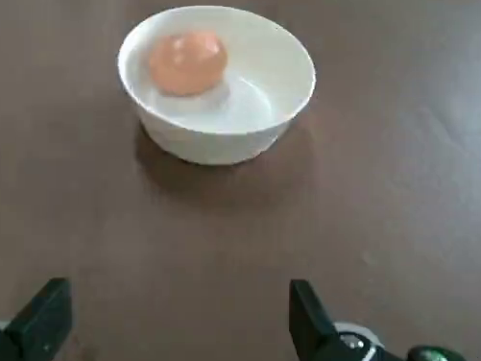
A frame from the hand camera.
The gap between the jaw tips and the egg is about 6 inches.
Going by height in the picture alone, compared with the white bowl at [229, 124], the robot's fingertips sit lower.
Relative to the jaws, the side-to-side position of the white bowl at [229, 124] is 1 inch to the right.
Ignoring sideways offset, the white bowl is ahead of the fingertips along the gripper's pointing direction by 4 inches.
